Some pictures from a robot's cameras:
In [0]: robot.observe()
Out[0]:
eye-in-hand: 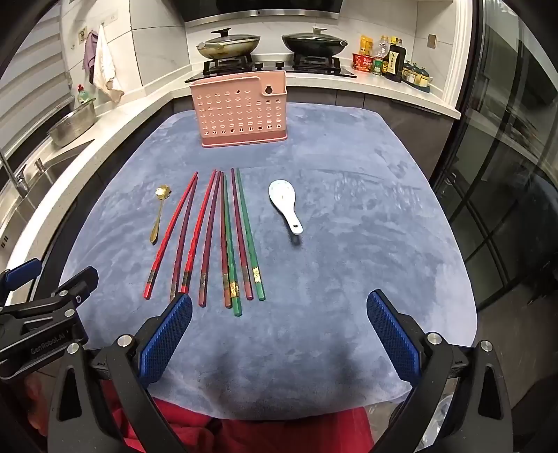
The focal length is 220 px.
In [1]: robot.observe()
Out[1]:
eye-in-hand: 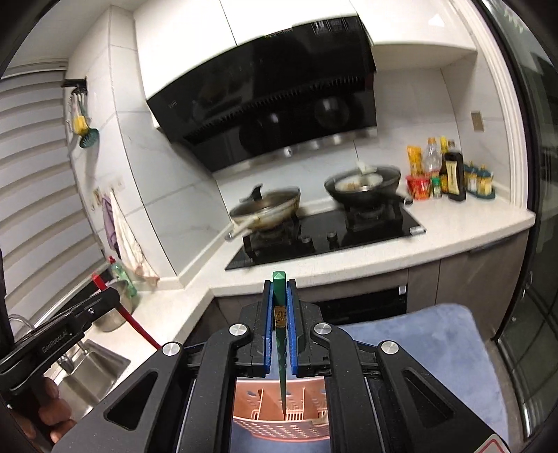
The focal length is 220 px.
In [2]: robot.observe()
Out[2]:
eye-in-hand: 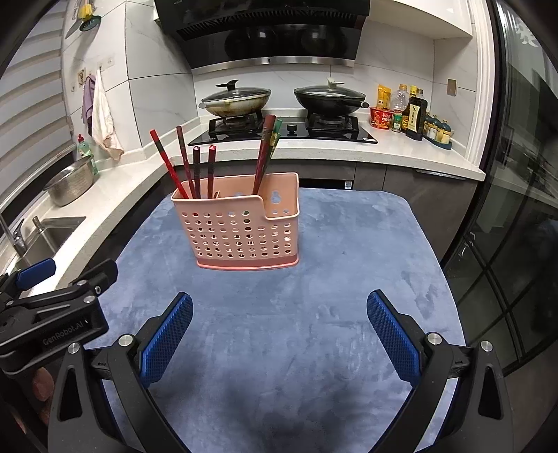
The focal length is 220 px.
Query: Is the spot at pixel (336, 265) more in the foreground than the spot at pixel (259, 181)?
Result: No.
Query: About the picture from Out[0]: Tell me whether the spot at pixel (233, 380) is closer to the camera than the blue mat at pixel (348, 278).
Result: Yes.
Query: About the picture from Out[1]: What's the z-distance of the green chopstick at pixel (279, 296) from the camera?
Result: Its depth is about 111 millimetres.
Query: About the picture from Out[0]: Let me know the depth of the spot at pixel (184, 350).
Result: Depth: 191 millimetres.
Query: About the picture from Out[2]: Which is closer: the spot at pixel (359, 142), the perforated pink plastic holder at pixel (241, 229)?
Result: The perforated pink plastic holder at pixel (241, 229), it seems.
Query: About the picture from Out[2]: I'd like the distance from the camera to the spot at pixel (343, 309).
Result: It's roughly 302 millimetres from the lens.
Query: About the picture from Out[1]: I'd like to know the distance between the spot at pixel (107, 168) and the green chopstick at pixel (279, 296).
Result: About 918 millimetres apart.
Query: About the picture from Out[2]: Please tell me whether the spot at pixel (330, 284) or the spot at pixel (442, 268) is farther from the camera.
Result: It would be the spot at pixel (442, 268).
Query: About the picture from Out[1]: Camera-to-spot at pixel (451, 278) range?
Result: The spot at pixel (451, 278) sits about 557 millimetres away.
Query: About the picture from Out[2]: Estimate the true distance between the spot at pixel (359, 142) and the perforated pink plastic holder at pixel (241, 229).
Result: The distance is about 644 millimetres.
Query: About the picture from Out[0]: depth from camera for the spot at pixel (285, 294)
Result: Depth: 233 millimetres.
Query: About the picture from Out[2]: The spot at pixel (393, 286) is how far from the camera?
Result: Roughly 322 millimetres.
